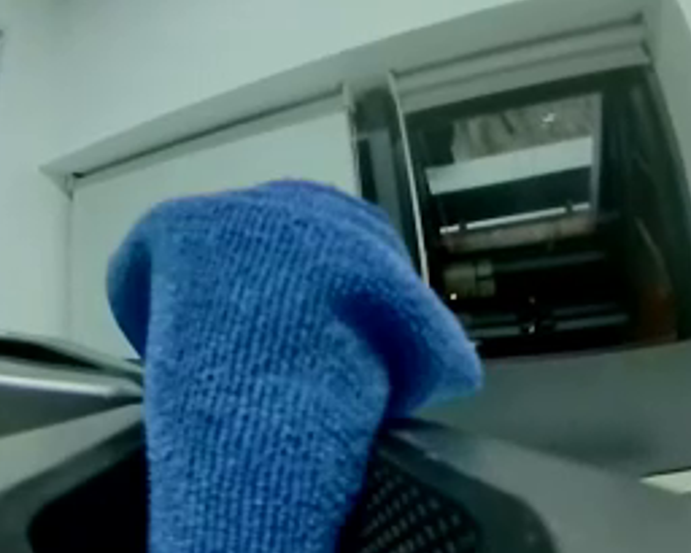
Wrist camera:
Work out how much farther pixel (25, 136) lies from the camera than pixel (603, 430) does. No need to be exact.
54 cm.
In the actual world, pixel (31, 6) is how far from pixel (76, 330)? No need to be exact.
147 cm.
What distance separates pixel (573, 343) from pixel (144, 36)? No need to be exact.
185 cm.
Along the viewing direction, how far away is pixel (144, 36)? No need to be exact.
116 cm.
